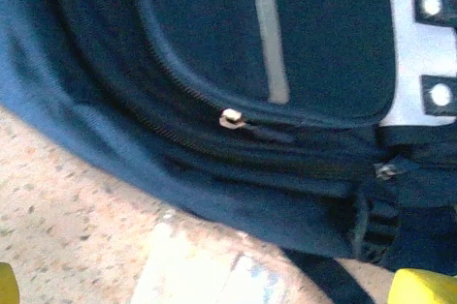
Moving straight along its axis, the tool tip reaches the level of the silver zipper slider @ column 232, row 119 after 82mm.
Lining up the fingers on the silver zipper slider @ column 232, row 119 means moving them 12mm to the right and 11mm up.
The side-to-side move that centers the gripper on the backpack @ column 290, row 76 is 39mm to the right.
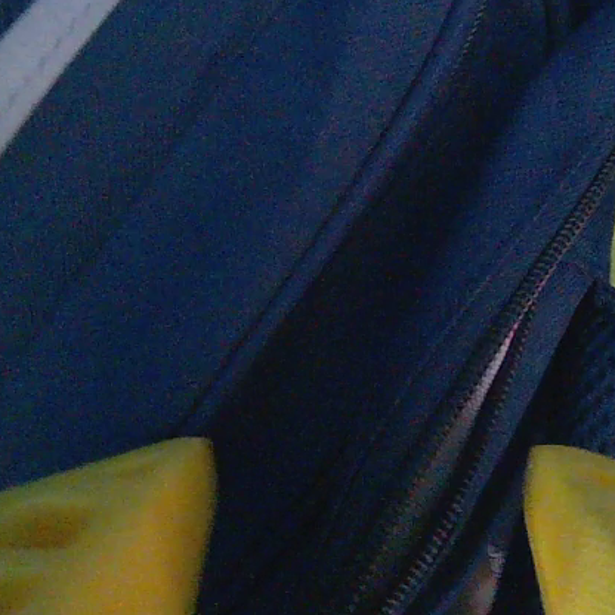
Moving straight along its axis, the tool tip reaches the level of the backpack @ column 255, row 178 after 27mm.
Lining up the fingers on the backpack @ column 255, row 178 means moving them 20mm to the left and 41mm up.
